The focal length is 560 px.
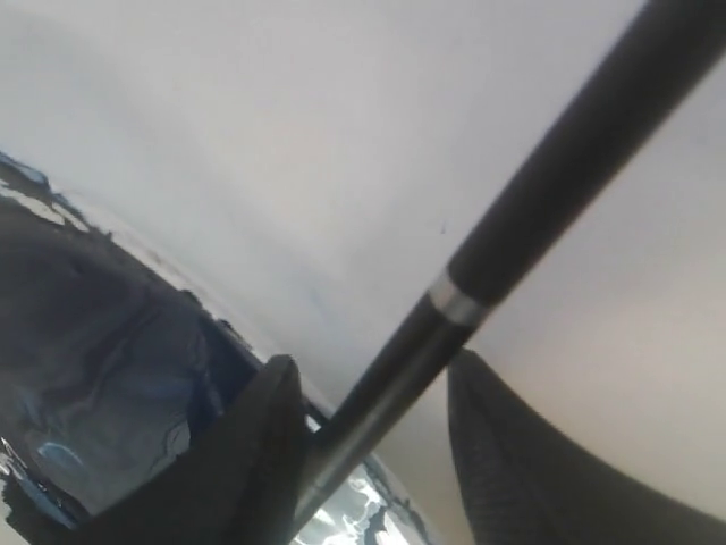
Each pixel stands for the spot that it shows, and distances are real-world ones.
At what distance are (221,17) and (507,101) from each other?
0.060 metres

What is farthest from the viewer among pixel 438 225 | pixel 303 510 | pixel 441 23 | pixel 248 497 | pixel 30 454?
pixel 30 454

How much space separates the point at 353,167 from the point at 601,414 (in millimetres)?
78

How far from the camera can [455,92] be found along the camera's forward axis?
0.338ft

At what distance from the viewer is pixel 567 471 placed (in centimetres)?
7.3

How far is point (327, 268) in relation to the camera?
0.451 feet

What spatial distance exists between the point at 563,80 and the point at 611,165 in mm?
17

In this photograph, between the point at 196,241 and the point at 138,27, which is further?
the point at 196,241

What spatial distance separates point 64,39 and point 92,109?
1.7 centimetres

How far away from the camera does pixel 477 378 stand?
0.102 meters

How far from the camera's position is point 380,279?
13.3 centimetres

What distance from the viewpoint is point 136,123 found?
13.9 centimetres

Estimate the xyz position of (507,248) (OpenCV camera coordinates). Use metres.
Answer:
(0.028, 0.000, 0.107)

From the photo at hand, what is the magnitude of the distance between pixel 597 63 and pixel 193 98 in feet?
0.280

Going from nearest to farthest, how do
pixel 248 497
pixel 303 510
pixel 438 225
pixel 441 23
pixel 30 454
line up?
pixel 248 497, pixel 441 23, pixel 438 225, pixel 303 510, pixel 30 454

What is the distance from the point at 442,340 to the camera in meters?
0.116

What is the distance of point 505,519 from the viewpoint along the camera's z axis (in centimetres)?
7.8

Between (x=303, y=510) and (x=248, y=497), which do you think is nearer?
(x=248, y=497)

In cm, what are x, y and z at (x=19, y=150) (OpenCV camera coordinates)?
(-9.9, -2.8, 16.3)

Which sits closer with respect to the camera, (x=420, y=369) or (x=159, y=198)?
(x=420, y=369)

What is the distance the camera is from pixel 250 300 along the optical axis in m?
0.155

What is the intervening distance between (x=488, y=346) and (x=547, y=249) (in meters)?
0.032

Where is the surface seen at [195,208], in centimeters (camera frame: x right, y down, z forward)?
(-4.3, -1.0, 14.6)
